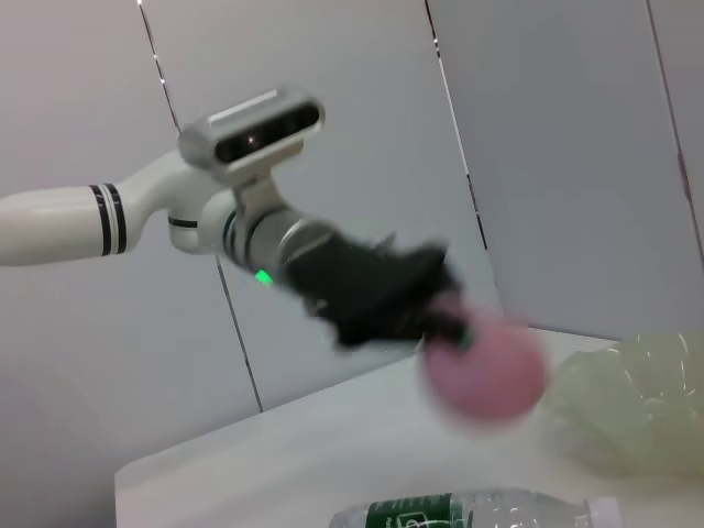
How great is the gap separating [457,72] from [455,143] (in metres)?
0.106

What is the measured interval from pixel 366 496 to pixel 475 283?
1.693ft

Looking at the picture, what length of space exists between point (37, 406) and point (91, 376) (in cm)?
7.0

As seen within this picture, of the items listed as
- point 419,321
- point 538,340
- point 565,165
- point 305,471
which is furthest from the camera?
point 538,340

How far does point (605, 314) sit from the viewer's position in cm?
82.6

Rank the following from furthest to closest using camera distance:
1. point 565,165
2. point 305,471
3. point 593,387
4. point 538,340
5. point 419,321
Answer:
point 538,340
point 565,165
point 305,471
point 593,387
point 419,321

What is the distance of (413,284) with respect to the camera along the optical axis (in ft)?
1.444

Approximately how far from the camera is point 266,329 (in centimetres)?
92.9

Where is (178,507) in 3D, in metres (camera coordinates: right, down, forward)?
(-0.178, 0.239, 0.663)

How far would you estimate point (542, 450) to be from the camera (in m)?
0.581

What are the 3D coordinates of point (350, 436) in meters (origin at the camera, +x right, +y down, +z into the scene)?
(-0.010, 0.188, 0.733)

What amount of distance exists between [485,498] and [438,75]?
74.0cm

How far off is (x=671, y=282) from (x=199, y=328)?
22.84 inches

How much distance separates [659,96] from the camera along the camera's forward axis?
0.659m

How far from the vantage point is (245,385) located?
36.16 inches

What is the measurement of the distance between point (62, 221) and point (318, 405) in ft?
1.506

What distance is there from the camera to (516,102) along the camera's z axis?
2.836ft

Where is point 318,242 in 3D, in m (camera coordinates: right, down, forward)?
(-0.029, -0.016, 0.471)

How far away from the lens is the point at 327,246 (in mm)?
467

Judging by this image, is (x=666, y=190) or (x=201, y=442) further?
(x=201, y=442)

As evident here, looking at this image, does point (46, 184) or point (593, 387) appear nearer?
point (593, 387)

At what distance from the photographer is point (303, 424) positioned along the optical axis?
819mm

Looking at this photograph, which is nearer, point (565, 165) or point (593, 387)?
point (593, 387)
